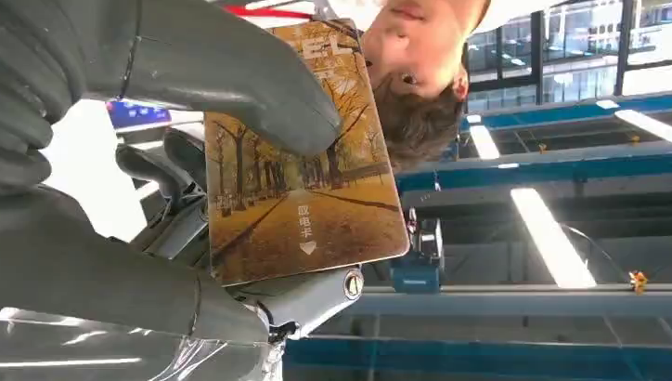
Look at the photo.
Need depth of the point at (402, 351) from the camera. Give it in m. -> The point at (402, 351) sits about 2.08 m away.
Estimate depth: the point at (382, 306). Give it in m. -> Depth: 2.37 m.
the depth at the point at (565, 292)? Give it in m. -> I'd say 2.08 m.
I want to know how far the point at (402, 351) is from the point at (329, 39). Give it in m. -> Straight line: 2.16 m.
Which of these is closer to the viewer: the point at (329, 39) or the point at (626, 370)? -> The point at (329, 39).
